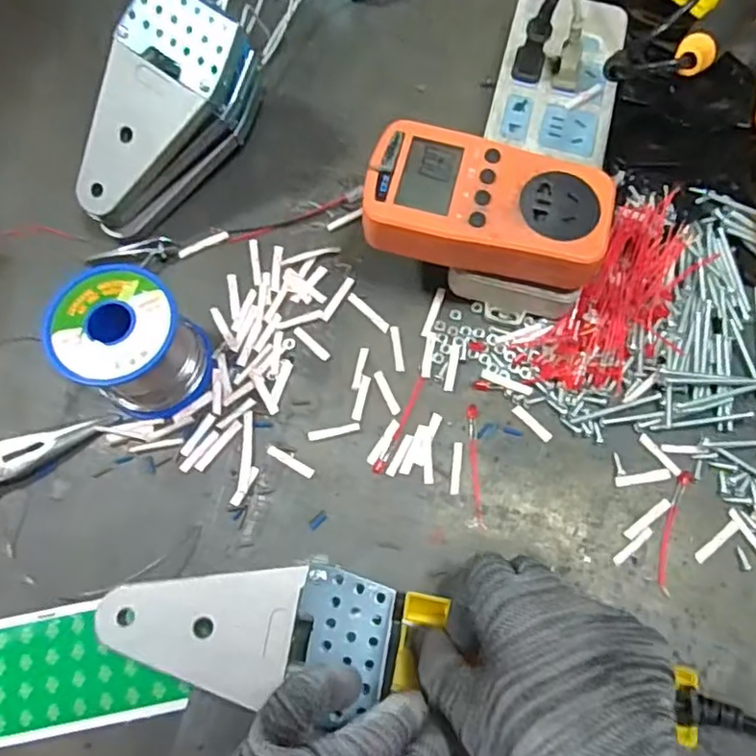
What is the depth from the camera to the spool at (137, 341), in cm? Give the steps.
Edge pixels: (72, 279), (183, 409)
Real size across the view ≈ 9.4 cm
Size in pixels = sqrt((183 - 72)^2 + (409 - 279)^2) = 171 px
Focal length ≈ 620 px
Distance = focal length * real size / size in pixels = 620 * 9.4 / 171 = 34.1 cm
